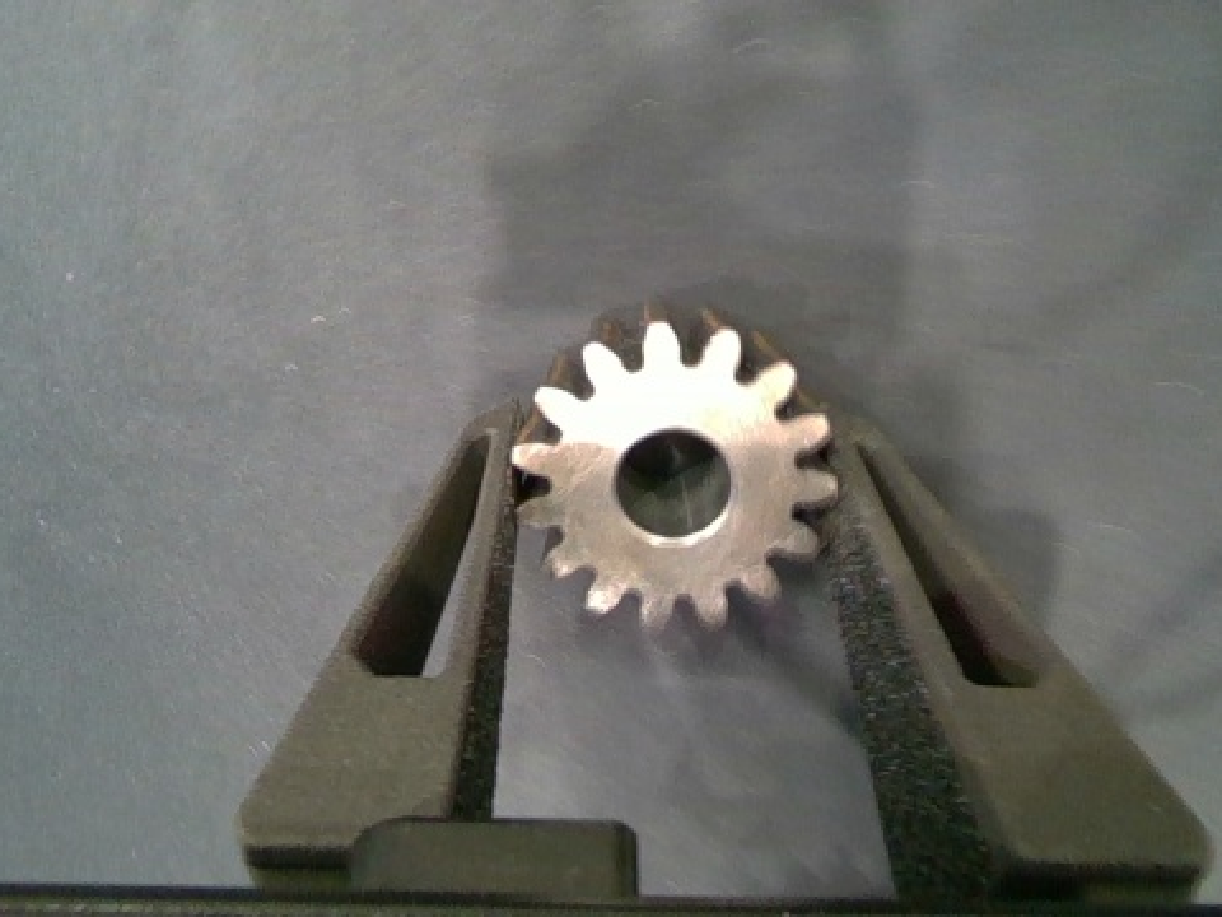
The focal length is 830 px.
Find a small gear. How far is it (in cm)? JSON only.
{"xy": [673, 421], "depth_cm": 11.1}
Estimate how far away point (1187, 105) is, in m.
0.114
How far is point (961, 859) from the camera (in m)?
0.069
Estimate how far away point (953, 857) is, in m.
0.070
